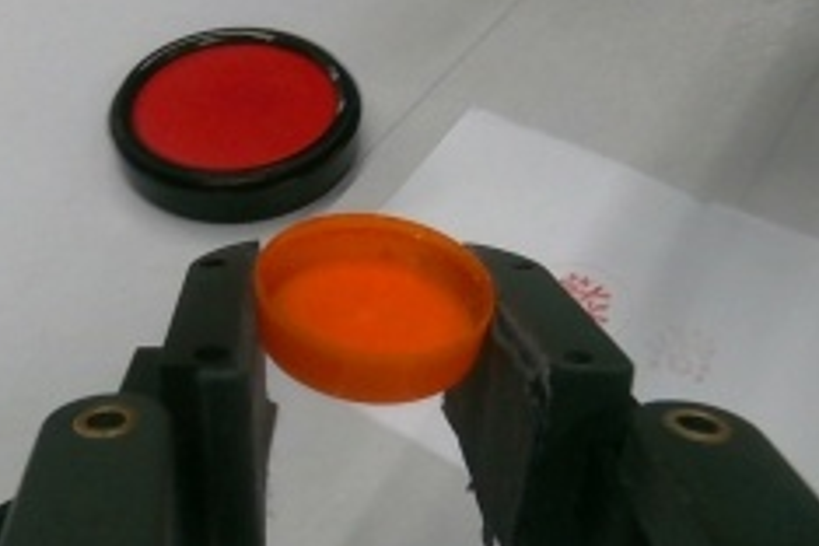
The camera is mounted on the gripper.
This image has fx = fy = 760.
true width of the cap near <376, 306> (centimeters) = 2.3
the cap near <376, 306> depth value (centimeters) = 7.5
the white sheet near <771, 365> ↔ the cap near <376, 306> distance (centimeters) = 13.8
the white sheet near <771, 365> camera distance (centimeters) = 17.1
